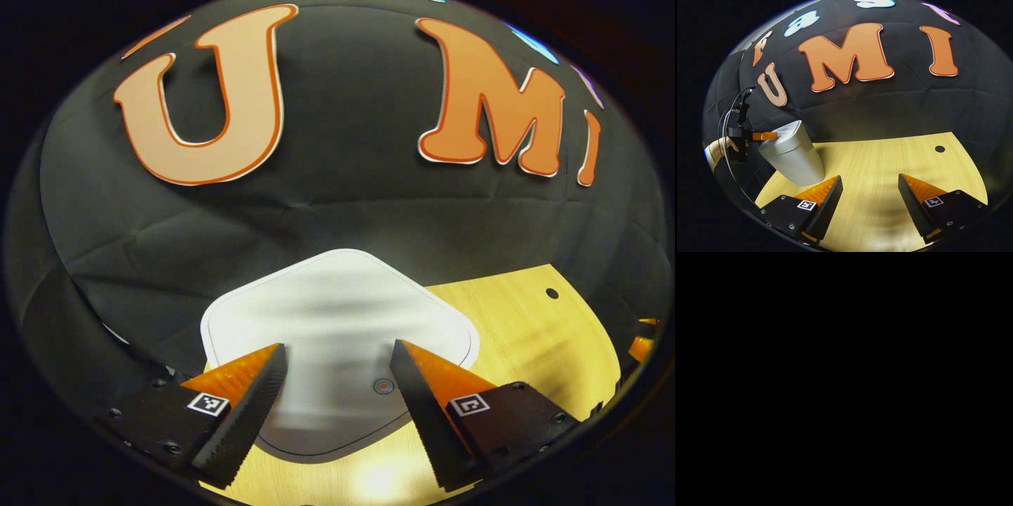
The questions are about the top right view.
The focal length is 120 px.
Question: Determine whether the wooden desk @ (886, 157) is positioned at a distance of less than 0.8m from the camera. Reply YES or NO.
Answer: YES

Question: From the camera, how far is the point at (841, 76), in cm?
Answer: It's about 42.9cm away.

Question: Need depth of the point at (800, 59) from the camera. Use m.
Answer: I'd say 0.402m.

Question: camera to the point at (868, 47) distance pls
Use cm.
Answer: I'd say 32.1cm.

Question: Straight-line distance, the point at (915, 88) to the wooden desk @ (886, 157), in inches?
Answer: Somewhere around 15.7in.

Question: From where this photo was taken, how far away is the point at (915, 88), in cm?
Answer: Approximately 38.1cm.

